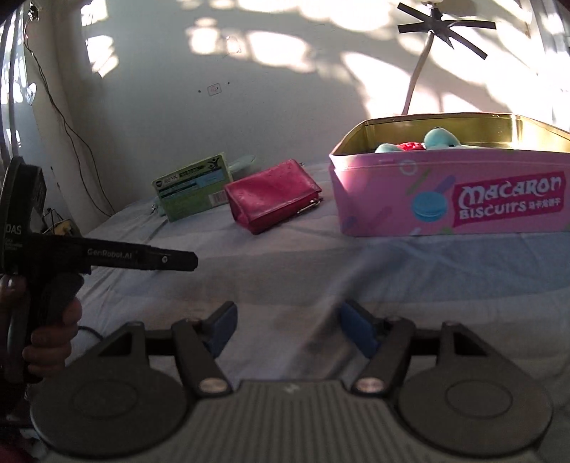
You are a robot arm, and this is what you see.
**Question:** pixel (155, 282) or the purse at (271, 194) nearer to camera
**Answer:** pixel (155, 282)

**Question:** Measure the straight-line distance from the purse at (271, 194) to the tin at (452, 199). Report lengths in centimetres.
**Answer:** 19.1

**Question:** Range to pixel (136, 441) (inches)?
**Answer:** 1.3

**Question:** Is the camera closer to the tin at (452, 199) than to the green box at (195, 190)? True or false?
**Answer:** True.

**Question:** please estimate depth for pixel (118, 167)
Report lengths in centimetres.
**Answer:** 68.0

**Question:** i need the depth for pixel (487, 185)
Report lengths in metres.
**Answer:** 0.158

